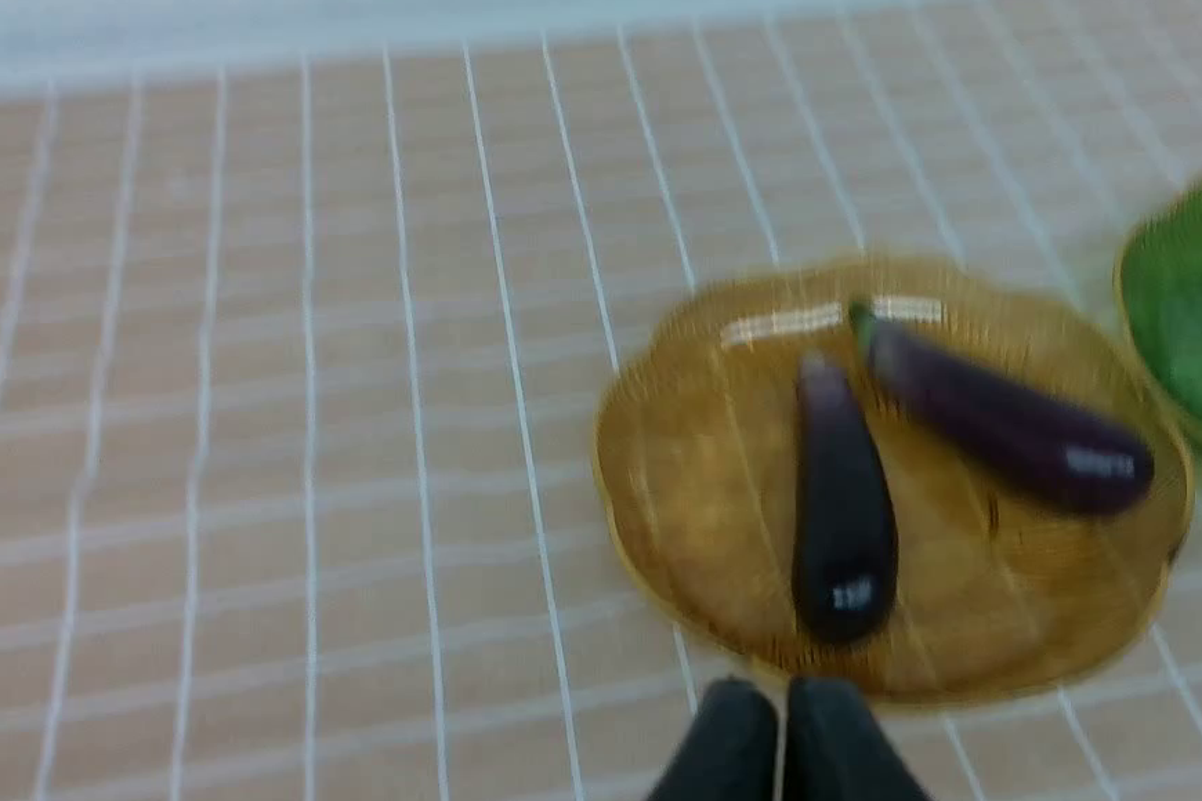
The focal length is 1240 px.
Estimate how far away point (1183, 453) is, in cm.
51.6
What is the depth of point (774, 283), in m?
0.57
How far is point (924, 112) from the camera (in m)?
0.75
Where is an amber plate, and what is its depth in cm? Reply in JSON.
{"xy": [694, 474], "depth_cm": 55.1}
